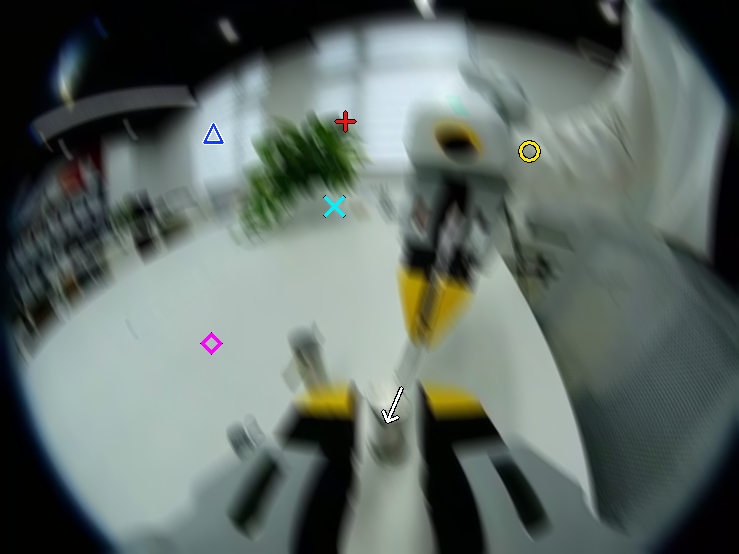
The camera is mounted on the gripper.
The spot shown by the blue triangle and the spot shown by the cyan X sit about 3.241 m from each other.
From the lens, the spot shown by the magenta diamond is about 0.232 m away.
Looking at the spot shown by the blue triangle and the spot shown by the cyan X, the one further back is the spot shown by the blue triangle.
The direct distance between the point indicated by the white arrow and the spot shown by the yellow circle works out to 0.256 m.
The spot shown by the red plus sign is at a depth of 2.085 m.
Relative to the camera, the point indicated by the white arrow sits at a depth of 0.111 m.
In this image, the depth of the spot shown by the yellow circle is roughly 0.187 m.
